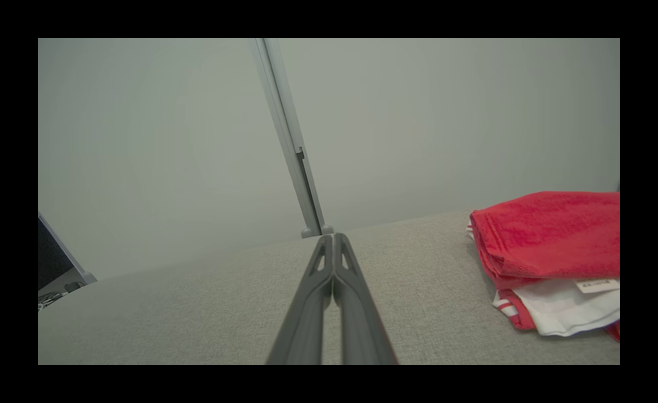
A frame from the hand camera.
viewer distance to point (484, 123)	58.7 cm
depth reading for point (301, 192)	70.6 cm
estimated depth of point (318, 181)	68.2 cm
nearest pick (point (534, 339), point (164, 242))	Point (534, 339)
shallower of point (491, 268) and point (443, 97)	Point (491, 268)
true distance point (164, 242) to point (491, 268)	96.2 cm
